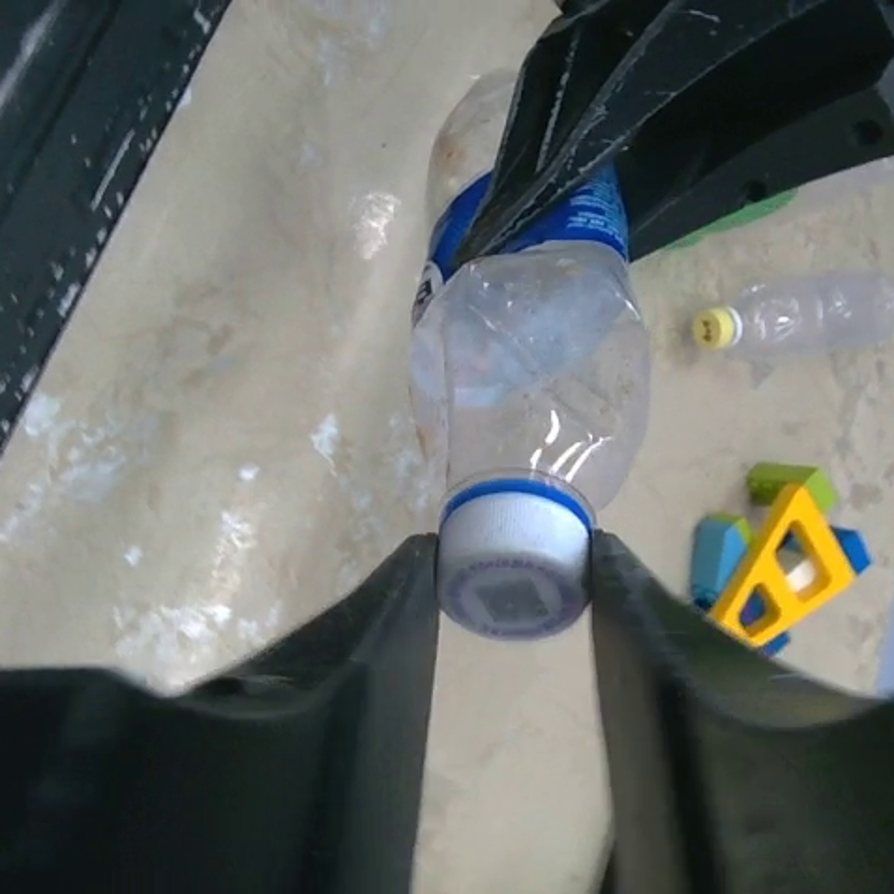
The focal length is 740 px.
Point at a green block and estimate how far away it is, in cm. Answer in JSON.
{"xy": [771, 476], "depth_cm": 57.6}
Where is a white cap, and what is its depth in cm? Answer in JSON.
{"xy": [512, 544], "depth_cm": 13.4}
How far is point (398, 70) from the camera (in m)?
0.45
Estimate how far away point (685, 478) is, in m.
0.56
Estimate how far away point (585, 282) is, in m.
0.18
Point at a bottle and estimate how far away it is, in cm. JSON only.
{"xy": [529, 345], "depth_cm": 16.2}
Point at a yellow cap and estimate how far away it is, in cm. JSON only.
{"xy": [716, 327], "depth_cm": 52.8}
